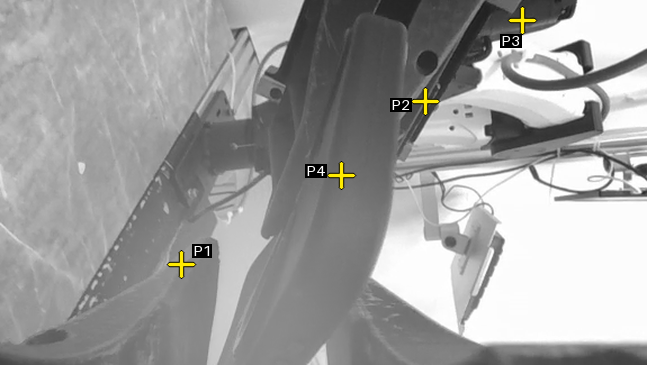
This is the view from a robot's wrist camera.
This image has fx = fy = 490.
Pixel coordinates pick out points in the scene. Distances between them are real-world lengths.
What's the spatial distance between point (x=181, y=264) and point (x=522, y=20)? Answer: 22.7 centimetres
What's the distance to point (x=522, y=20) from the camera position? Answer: 26.1 centimetres
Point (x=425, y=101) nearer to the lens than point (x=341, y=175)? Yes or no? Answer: no
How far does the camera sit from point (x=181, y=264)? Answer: 11.4 centimetres
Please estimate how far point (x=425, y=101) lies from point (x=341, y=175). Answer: 14.0 centimetres
